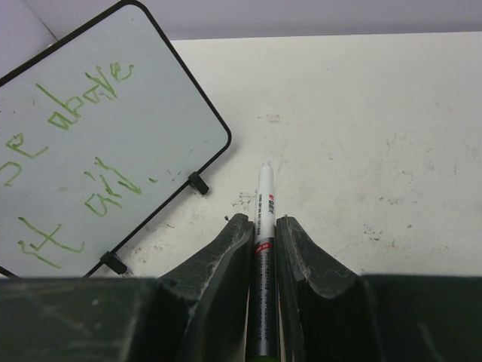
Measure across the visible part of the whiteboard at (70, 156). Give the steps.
True size ≈ 21.1 cm
Edge pixels: (13, 72), (127, 238)
Size in the image = √((127 - 13)² + (238 - 72)²) = 201 px
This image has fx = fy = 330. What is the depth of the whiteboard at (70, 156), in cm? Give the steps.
Distance = focal length × true size / size in the image = 330 × 21.1 / 201 = 34.6 cm
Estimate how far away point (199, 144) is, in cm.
43.3
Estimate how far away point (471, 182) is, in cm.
38.4
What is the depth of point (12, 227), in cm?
33.2
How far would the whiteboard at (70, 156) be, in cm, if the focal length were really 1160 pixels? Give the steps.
Distance = focal length × true size / size in the image = 1160 × 21.1 / 201 = 121.8 cm
